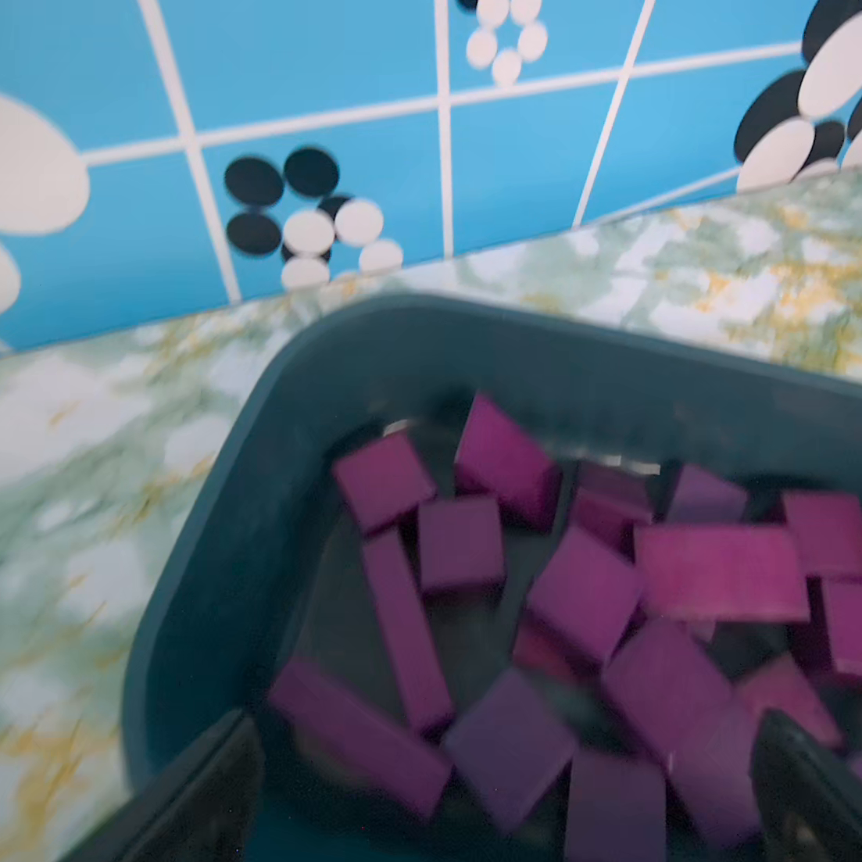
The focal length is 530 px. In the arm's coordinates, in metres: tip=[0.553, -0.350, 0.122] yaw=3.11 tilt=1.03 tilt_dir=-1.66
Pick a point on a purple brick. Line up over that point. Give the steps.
Purple brick: pixel (378, 750)
Spot straight below the gripper: (475, 756)
Error right in the picture ~ -0.028 m
Error up in the picture ~ 0.001 m
Picture right, in the arm's axes = (cos(yaw), sin(yaw)) = (cos(3.11), sin(3.11)) = (-1.000, 0.032)
Picture up, in the arm's axes = (-sin(yaw), cos(yaw)) = (-0.032, -1.000)
Move = error right * picture right + error up * picture up = -0.028 * (-1.000, 0.032) + 0.001 * (-0.032, -1.000) = (0.028, -0.002) m
Goal = tip + move = (0.553, -0.350) + (0.028, -0.002) = (0.581, -0.352) m
Distance to move = sqrt(0.028**2 + (-0.002)**2) = 0.028 m
Lined up to begin with (within 0.02 m)? 0.028 >= 0.02, so no
